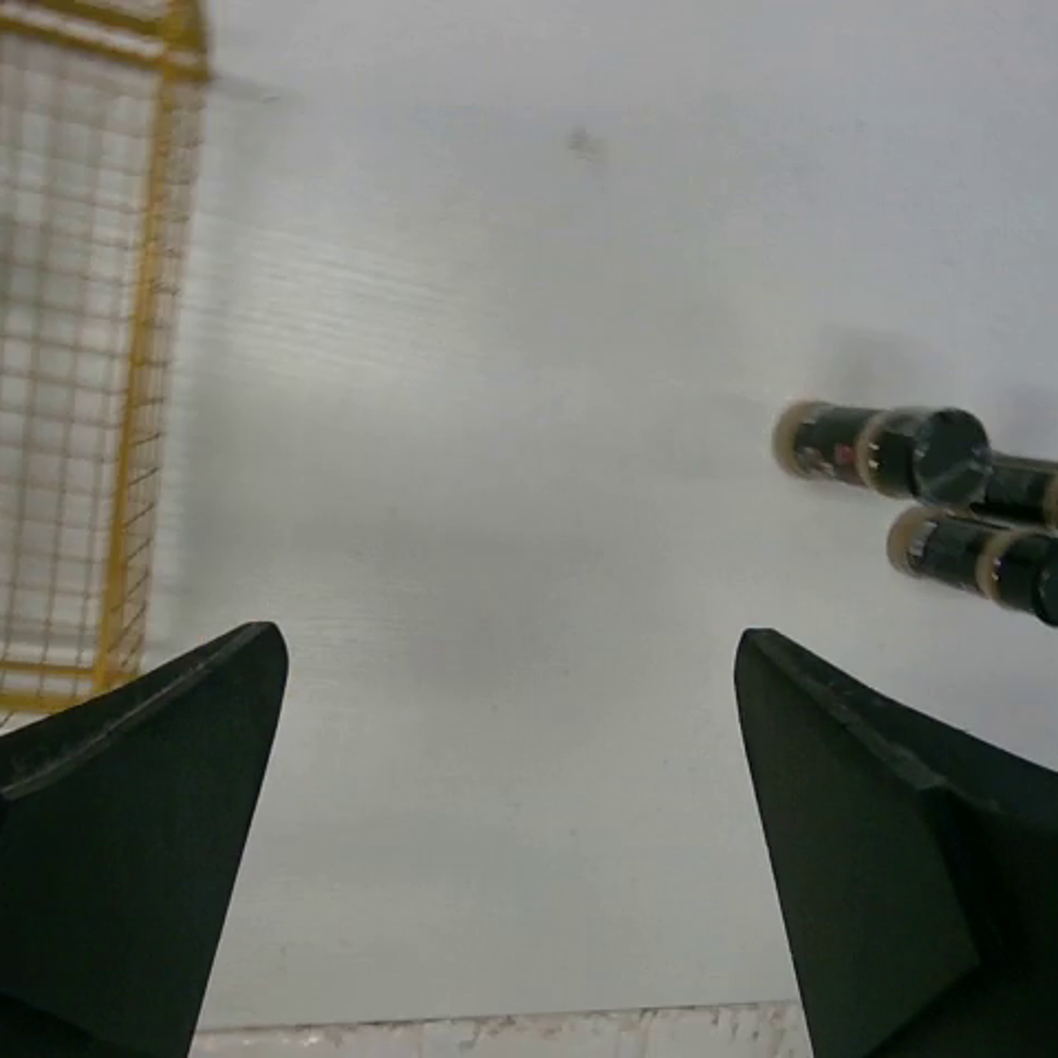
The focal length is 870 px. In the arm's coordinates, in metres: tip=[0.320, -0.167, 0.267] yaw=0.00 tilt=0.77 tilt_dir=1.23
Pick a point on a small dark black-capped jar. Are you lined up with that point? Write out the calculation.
Small dark black-capped jar: pixel (1043, 574)
Where the gripper would land if lowered vertically: (360, 489)
Gap right in the picture: about 0.276 m
Gap up in the picture: about -0.032 m
Picture right, in the arm's axes = (cos(yaw), sin(yaw)) = (cos(0.00), sin(0.00)) = (1.000, 0.000)
Picture up, in the arm's axes = (-sin(yaw), cos(yaw)) = (0.000, 1.000)
Move = gap right * picture right + gap up * picture up = 0.276 * (1.000, 0.000) + (-0.032) * (0.000, 1.000) = (0.276, -0.032) m
New position = tip + move = (0.320, -0.167) + (0.276, -0.032) = (0.596, -0.199) m
Length of the move = sqrt(0.276^2 + (-0.032)^2) = 0.278 m
Lined up (within 0.02 m)? 0.278 >= 0.02, so no
